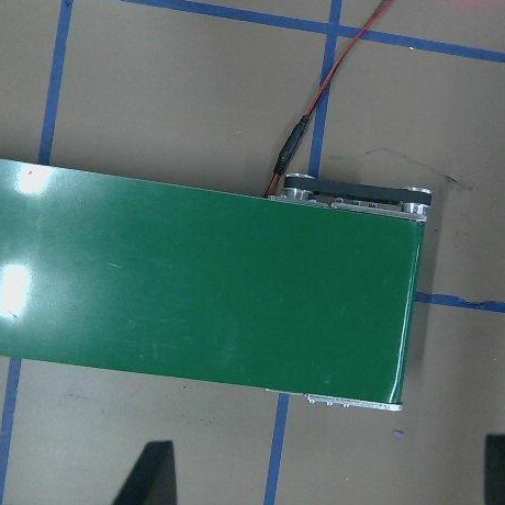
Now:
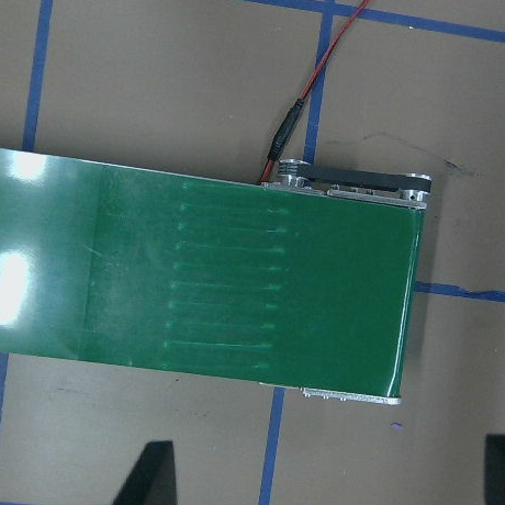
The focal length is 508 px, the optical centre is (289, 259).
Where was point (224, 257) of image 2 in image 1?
[232, 267]
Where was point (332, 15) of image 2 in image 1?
[336, 37]
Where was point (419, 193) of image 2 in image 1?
[420, 206]
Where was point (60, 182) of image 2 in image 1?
[76, 194]
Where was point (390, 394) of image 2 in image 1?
[392, 401]
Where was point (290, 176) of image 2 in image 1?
[295, 189]
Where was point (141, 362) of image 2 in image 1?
[150, 369]
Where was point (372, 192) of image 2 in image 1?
[374, 205]
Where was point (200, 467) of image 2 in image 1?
[206, 473]
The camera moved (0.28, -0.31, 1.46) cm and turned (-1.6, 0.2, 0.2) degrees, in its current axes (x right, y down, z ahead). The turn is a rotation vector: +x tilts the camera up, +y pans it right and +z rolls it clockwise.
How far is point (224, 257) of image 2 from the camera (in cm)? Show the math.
In image 1: (232, 267)
Lens distortion: small
Corrected for the turn = (232, 267) rotated by (1.6, -0.2, -0.2) degrees = (230, 253)
Shift in x = 230 - 224 = 6 px, too small to triangulate
Depth by eye ~ 39.2 cm
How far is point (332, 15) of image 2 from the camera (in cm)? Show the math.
In image 1: (336, 37)
Lens distortion: small
Corrected for the turn = (336, 37) rotated by (1.6, -0.2, -0.2) degrees = (334, 20)
Shift in y = 20 - 15 = 5 px, too small to triangulate
Depth by eye ~ 45.4 cm
